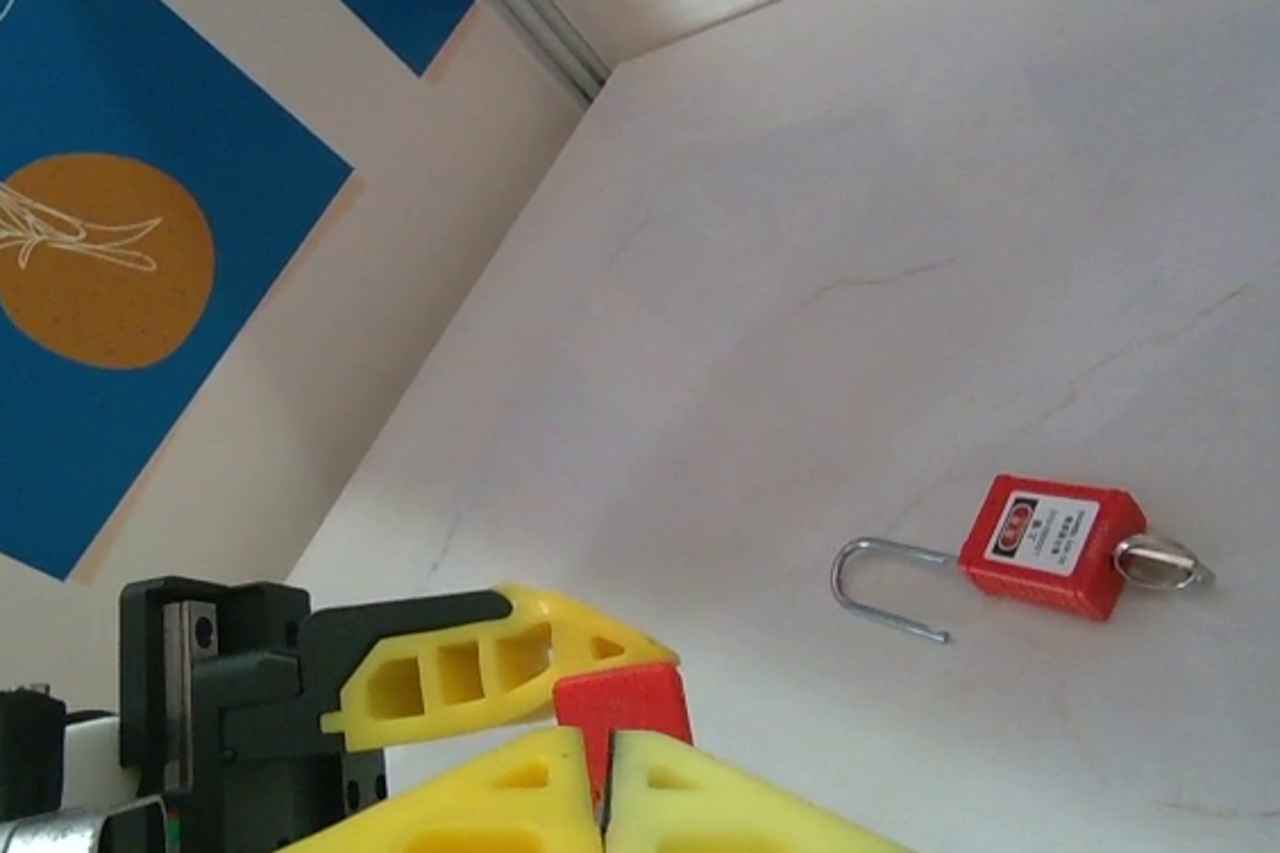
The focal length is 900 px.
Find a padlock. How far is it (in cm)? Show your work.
Pixel: (1054, 545)
Edge pixels: (1006, 474), (1024, 600)
Size in the image = √((1024 − 1006)² + (600 − 474)²) = 127 px
Real size ≈ 4.4 cm
Depth = focal length × real size ÷ size in the image = 900 × 4.4 ÷ 127 = 31.2 cm
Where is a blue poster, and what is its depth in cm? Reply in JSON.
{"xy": [94, 198], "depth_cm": 66.2}
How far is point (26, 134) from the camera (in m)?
0.633
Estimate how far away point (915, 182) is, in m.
0.462
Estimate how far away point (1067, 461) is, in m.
0.320
